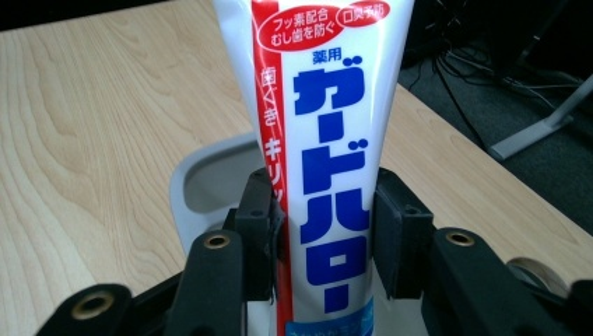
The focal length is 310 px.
[request] Distance from the surface at (x=101, y=198) to the surface at (x=484, y=77)?
1. 167.8cm 2. 332.6cm
[reply] 1
[request] Could you check which is nearer to the camera, the surface at (x=101, y=198) or the surface at (x=165, y=20)?
1. the surface at (x=101, y=198) 2. the surface at (x=165, y=20)
[reply] 1
[request] Let me check the distance from the surface at (x=59, y=172) to the surface at (x=371, y=128).
1. 28.6cm 2. 8.4cm 3. 15.5cm
[reply] 1
[request] Of the two, the surface at (x=81, y=65) and the surface at (x=484, y=77), which is closest to the camera?
1. the surface at (x=484, y=77) 2. the surface at (x=81, y=65)
[reply] 2
[request] Estimate the distance from the camera to the surface at (x=371, y=128).
1. 14.9cm 2. 7.9cm 3. 28.0cm 4. 52.6cm
[reply] 2
[request] Which of these is closer to the viewer: the surface at (x=59, y=172) or the surface at (x=31, y=291)?
1. the surface at (x=31, y=291) 2. the surface at (x=59, y=172)
[reply] 1
